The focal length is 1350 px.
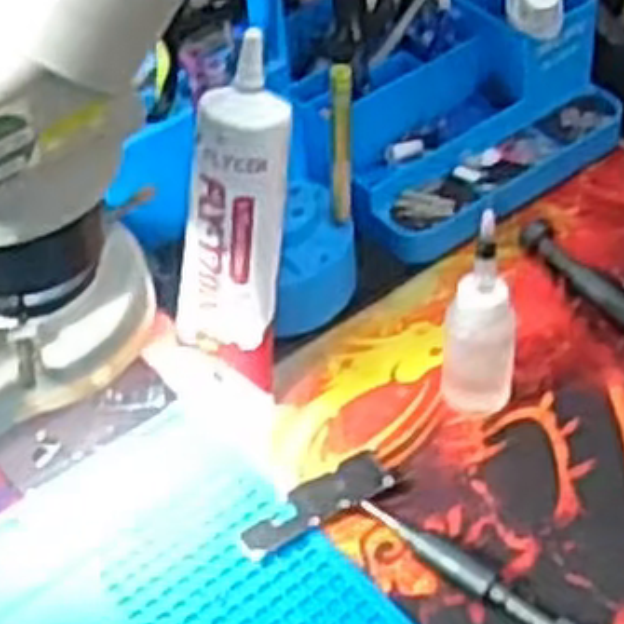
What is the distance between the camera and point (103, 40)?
16.32 inches

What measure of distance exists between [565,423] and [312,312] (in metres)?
0.125

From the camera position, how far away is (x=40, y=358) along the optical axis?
48.9cm

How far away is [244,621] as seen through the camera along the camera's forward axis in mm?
542

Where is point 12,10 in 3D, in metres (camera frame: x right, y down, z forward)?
(-0.092, -0.092, 0.411)

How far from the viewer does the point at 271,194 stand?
0.556 meters

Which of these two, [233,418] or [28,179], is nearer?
[28,179]

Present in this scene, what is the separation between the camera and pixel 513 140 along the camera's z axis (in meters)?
0.690

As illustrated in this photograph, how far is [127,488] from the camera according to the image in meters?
0.587

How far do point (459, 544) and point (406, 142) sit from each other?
0.230 metres

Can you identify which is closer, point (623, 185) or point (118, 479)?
point (118, 479)

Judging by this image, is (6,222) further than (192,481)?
No

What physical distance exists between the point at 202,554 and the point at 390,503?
82 mm

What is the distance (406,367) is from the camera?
62.4cm

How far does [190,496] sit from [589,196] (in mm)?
265

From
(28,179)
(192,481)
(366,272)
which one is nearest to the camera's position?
(28,179)

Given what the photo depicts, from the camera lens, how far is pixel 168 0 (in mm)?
423

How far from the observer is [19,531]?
1.886 ft

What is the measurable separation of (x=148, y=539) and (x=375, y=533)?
0.314 ft

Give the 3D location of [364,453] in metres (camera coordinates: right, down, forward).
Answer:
(0.023, 0.062, 0.589)

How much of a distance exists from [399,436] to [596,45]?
0.818 ft

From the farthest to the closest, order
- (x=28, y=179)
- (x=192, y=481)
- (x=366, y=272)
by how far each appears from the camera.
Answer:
(x=366, y=272)
(x=192, y=481)
(x=28, y=179)

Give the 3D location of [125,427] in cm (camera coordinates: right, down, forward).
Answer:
(-8.4, 5.2, 60.9)
